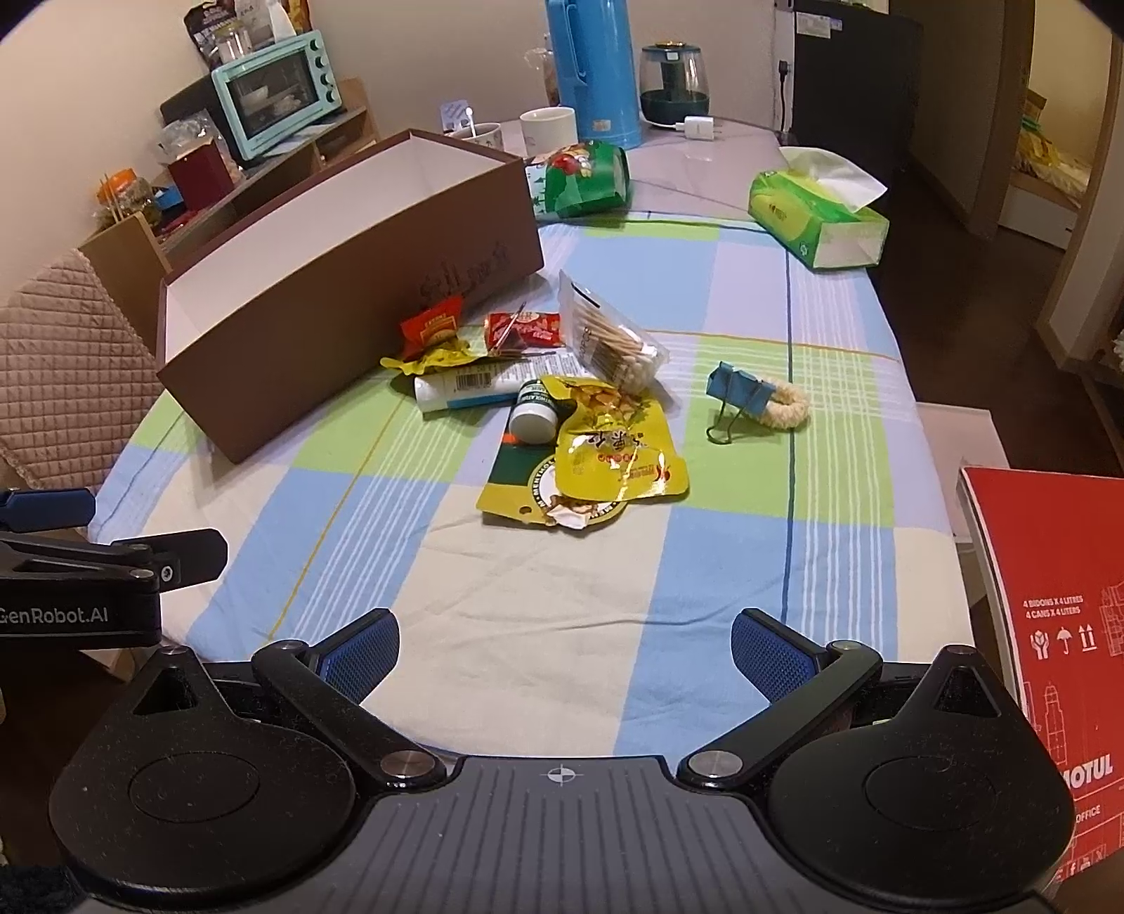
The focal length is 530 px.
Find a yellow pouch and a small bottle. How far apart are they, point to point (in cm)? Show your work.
Yellow pouch: at (615, 452), depth ≈ 32.8 cm
Small bottle: at (532, 423), depth ≈ 34.1 cm
Offset in the image plane ≈ 5.6 cm
Depth offset = 34.1 − 32.8 = 1.3 cm
Distance = √(offset in the image plane² + depth offset²) = √(5.6² + 1.3²) = 5.7 cm
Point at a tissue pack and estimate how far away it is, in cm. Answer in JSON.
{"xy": [801, 214], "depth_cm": 42.3}
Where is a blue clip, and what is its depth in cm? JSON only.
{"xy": [731, 385], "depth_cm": 32.0}
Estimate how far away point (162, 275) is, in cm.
77.6
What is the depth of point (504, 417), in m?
0.377
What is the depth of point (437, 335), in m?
0.390
